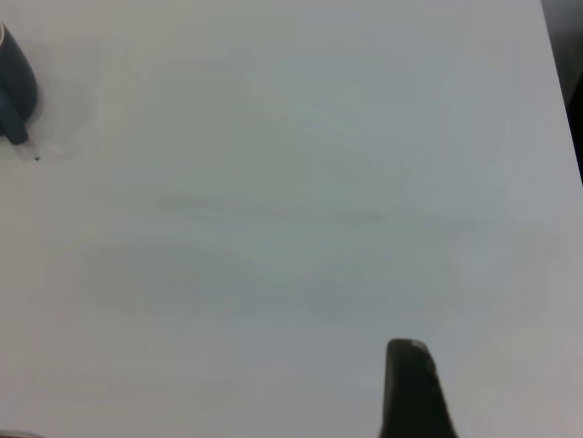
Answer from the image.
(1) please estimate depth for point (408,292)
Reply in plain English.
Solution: Along the camera's viewing axis, point (408,292) is 50.1 centimeters out.
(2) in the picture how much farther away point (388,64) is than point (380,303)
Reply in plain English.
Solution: Along the optical axis, point (388,64) is offset behind point (380,303) by 14.0 centimeters.
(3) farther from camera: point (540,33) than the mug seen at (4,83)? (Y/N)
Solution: Y
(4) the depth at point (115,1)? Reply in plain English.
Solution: Point (115,1) appears at a camera distance of 66.3 centimeters.
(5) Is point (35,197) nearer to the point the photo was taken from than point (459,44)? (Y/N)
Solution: Y
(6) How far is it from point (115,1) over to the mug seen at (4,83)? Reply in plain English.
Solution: The mug seen at (4,83) lies at a distance from point (115,1) of about 19.5 centimeters.
